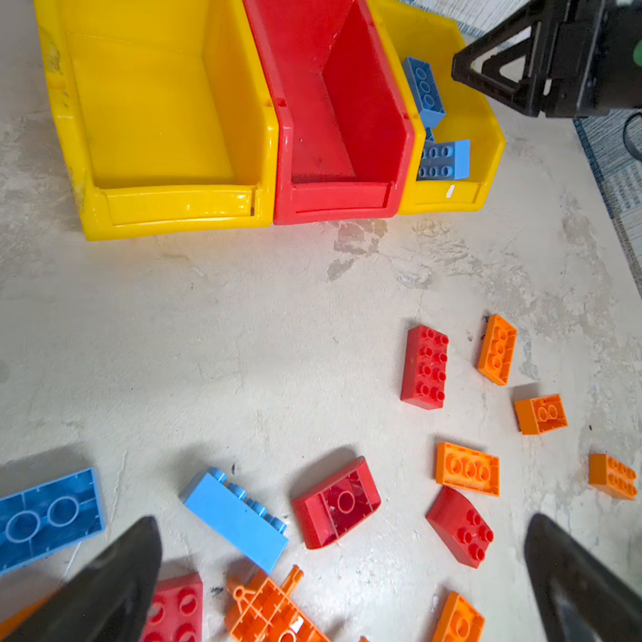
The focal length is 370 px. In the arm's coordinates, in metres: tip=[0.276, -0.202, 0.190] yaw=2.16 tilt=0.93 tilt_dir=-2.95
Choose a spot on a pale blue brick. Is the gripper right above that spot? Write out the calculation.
Pale blue brick: pixel (234, 521)
Spot straight below the gripper: (231, 498)
Gap right in the picture: about 0.003 m
Gap up in the picture: about -0.012 m
Picture right, in the arm's axes = (cos(yaw), sin(yaw)) = (cos(2.16), sin(2.16)) = (-0.556, 0.831)
Picture up, in the arm's axes = (-sin(yaw), cos(yaw)) = (-0.831, -0.556)
Move = gap right * picture right + gap up * picture up = 0.003 * (-0.556, 0.831) + (-0.012) * (-0.831, -0.556) = (0.008, 0.009) m
Goal = tip + move = (0.276, -0.202) + (0.008, 0.009) = (0.284, -0.193) m
Length of the move = sqrt(0.008^2 + 0.009^2) = 0.012 m
Lined up (within 0.02 m)? 0.012 < 0.02, so yes
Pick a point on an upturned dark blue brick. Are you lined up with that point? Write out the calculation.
Upturned dark blue brick: pixel (14, 527)
Spot straight below the gripper: (231, 498)
Gap right in the picture: about -0.100 m
Gap up in the picture: about -0.010 m
Picture right, in the arm's axes = (cos(yaw), sin(yaw)) = (cos(2.16), sin(2.16)) = (-0.556, 0.831)
Picture up, in the arm's axes = (-sin(yaw), cos(yaw)) = (-0.831, -0.556)
Move = gap right * picture right + gap up * picture up = -0.100 * (-0.556, 0.831) + (-0.010) * (-0.831, -0.556) = (0.064, -0.078) m
Goal = tip + move = (0.276, -0.202) + (0.064, -0.078) = (0.340, -0.280) m
Length of the move = sqrt(0.064^2 + (-0.078)^2) = 0.101 m
Lined up (within 0.02 m)? 0.101 >= 0.02, so no
